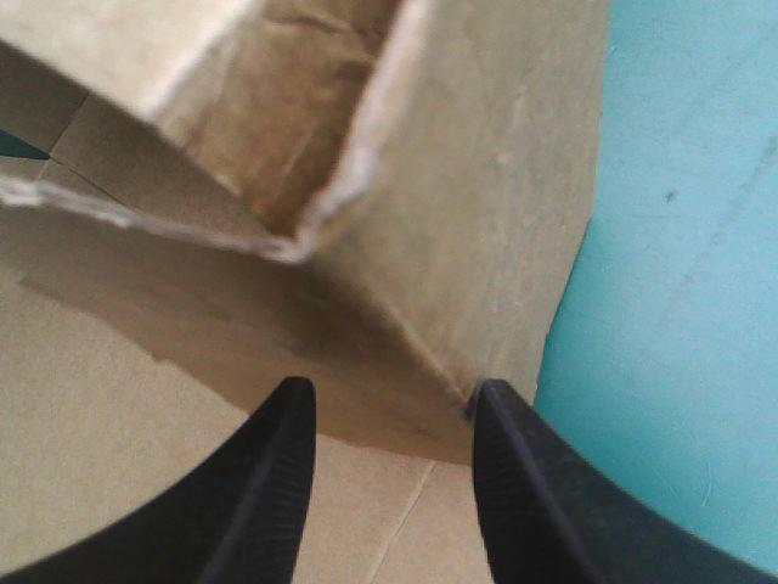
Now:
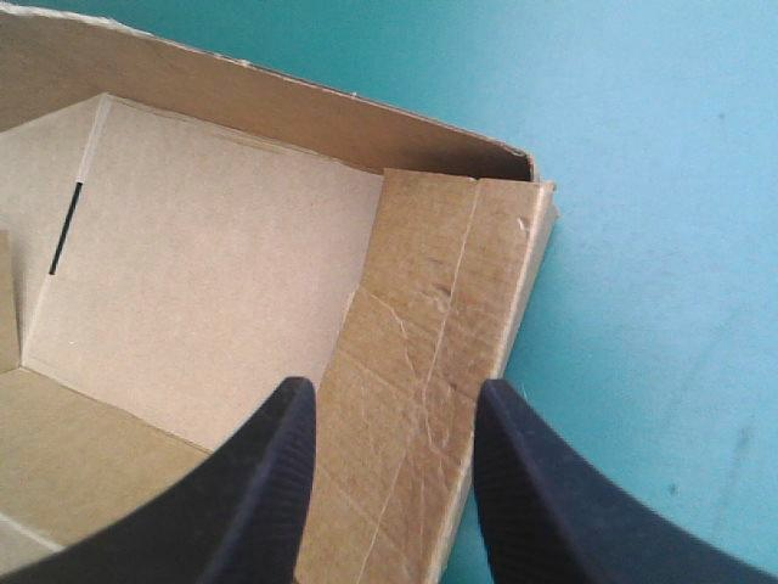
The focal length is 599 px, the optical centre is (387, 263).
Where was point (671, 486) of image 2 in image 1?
[669, 192]
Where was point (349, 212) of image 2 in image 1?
out of view
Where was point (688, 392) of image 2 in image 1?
[716, 91]
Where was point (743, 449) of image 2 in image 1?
[767, 158]
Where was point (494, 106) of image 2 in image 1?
out of view
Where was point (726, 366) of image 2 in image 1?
[769, 66]
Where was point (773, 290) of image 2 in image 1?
out of view
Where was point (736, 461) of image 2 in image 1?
[755, 171]
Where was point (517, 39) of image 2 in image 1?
out of view
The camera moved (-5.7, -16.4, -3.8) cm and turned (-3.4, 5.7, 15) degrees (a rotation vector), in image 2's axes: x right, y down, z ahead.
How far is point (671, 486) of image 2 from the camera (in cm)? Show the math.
Same point in image 1: (669, 192)
Lens distortion: small
Without the rotation = (669, 192) rotated by (3.4, -5.7, -15) degrees = (571, 98)
Disparity in y = 98 - 486 = -388 px
Pixels from centre = 98 - 263 = -165 px
Depth = (focal length · move down - pixels from centre · move ahead) / disparity = (599 · (-16.4) - (-165) · (-3.8)) / (-388) = (-9823.6 - 627) / (-388) = -10450.6 / (-388) = 26.9 cm
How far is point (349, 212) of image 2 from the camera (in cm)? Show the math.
Same point in image 1: out of view, so can't triangulate
Depth by eye ≈ 31.7 cm
